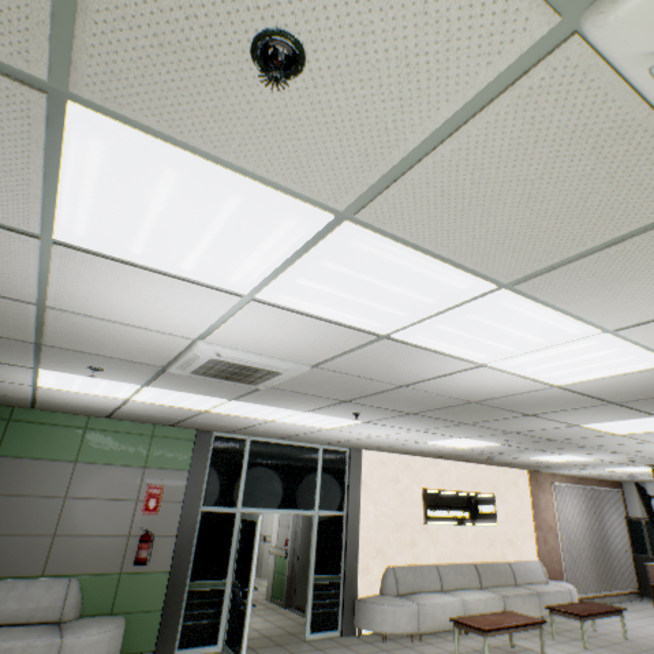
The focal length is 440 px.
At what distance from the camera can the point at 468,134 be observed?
1.28 metres

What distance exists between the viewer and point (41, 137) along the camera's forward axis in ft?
4.79

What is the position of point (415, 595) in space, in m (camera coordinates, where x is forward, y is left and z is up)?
(8.88, -1.77, -5.23)

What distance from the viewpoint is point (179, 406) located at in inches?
237

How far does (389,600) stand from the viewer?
848cm

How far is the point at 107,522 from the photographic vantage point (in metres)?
7.13

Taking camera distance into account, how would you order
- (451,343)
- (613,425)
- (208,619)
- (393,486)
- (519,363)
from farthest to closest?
(393,486)
(208,619)
(613,425)
(519,363)
(451,343)

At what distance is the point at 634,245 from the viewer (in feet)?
5.78

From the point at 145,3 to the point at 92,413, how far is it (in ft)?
23.2

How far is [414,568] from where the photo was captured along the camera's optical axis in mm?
9449

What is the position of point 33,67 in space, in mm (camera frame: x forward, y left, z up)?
(1205, 806, 719)

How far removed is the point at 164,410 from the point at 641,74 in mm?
6448

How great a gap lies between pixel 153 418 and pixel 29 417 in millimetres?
1754

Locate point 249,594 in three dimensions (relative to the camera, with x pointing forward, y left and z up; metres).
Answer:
(7.03, 1.15, -4.02)

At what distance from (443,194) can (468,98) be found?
0.42m

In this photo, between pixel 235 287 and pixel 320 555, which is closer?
pixel 235 287

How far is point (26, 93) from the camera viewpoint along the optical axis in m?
1.29

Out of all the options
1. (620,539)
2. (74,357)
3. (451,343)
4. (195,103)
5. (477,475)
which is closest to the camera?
(195,103)

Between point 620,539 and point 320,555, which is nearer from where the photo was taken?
point 320,555

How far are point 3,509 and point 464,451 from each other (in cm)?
773

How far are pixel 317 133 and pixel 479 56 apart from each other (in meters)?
0.52

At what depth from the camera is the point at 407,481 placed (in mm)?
10191

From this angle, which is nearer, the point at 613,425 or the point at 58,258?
the point at 58,258
